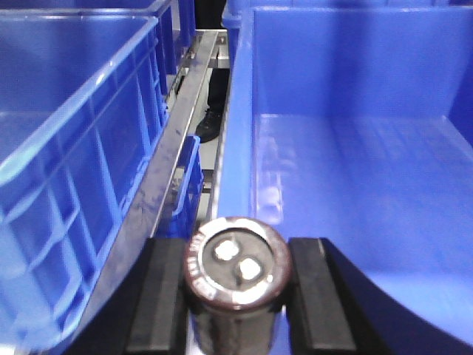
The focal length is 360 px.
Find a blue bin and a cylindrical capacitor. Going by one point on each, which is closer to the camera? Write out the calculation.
Blue bin: pixel (349, 140), depth: about 53.9 cm
Cylindrical capacitor: pixel (237, 260), depth: about 9.6 cm
Depths: 9.6 < 53.9
Closer: cylindrical capacitor
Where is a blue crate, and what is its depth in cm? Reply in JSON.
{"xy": [83, 110], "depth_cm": 30.9}
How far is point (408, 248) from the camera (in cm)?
38.1
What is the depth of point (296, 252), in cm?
10.6
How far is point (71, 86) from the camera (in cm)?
59.3
